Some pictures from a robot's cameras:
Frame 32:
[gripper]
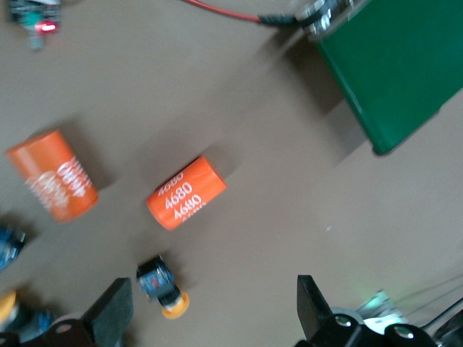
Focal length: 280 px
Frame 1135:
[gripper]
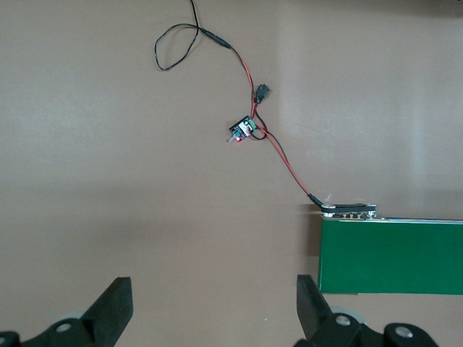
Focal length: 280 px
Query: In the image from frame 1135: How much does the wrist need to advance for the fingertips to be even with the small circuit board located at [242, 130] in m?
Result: About 0.432 metres
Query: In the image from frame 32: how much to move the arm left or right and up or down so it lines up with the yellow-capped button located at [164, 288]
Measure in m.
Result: 0.078 metres to the left; 0.095 metres down
